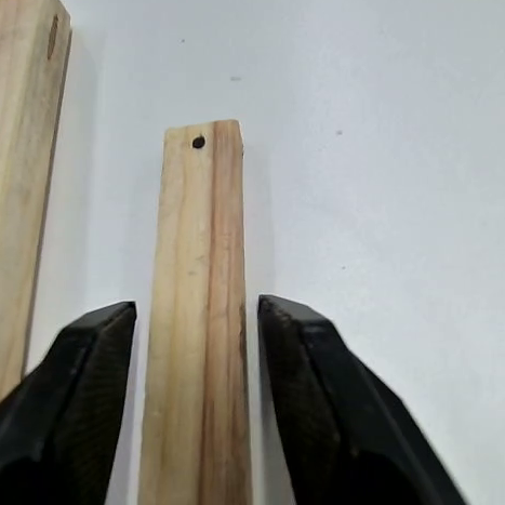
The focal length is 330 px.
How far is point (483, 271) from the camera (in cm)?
9.9
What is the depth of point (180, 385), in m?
0.087
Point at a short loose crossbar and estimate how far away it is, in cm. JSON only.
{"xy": [196, 247], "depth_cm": 10.0}
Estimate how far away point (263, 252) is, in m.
0.114
